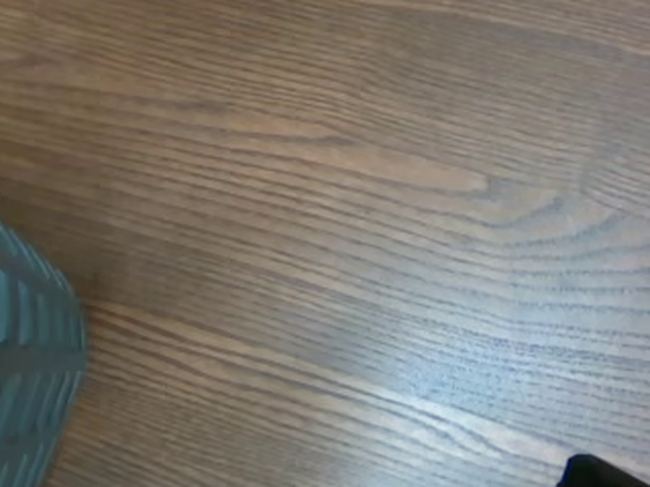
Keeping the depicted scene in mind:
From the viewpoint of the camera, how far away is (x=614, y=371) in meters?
0.352

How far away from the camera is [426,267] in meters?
0.358

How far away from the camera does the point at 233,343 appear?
0.346 m

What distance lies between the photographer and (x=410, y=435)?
1.119ft

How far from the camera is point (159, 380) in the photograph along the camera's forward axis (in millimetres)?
341

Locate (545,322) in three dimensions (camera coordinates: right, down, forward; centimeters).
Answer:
(11.1, 4.1, 35.5)

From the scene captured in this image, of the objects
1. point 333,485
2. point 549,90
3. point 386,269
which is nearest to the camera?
point 333,485

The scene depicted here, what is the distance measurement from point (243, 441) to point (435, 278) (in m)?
0.131

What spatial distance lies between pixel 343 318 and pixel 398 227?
0.188ft

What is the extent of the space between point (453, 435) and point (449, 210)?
0.116m

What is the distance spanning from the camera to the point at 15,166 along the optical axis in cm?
35.9

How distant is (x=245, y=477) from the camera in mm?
334

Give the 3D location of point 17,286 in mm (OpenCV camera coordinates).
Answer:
(-102, 14, 207)

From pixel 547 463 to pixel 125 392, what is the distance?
21.6 cm

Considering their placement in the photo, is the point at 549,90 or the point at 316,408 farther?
the point at 549,90

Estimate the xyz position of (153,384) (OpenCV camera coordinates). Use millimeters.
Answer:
(-91, 74, 340)

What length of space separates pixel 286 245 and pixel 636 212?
183mm

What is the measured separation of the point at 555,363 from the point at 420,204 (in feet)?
0.344

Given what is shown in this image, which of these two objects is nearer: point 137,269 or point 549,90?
point 137,269

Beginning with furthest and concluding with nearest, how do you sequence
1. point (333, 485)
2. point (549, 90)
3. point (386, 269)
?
point (549, 90), point (386, 269), point (333, 485)

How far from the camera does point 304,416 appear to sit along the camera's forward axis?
1.117ft

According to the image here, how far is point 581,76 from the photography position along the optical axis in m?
0.382
